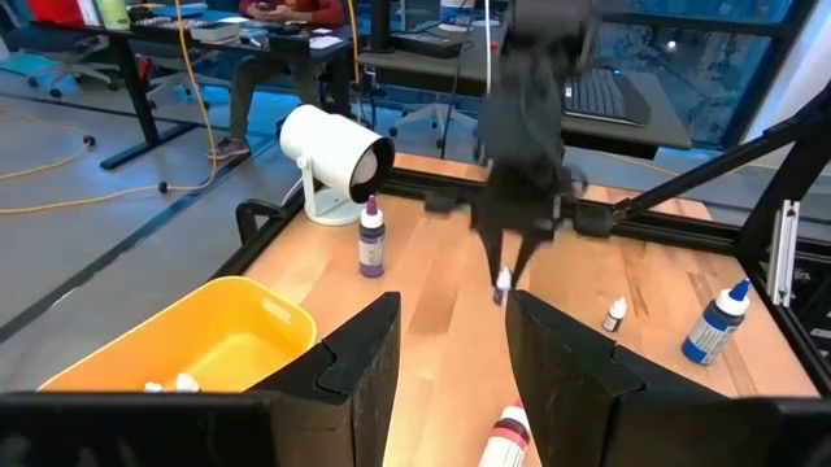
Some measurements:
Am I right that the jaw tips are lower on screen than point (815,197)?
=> yes
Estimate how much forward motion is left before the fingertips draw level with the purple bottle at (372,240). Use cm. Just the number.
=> 42.1
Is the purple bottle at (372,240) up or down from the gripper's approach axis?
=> down
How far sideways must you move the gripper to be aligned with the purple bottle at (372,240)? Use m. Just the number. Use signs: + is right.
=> -0.073
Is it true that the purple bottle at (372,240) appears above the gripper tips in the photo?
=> yes
